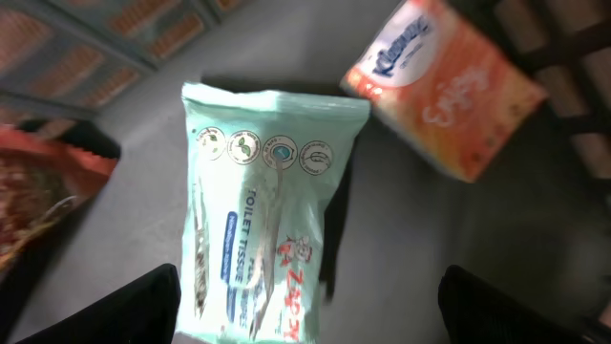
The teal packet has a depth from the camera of 13 cm.
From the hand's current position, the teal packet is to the left.
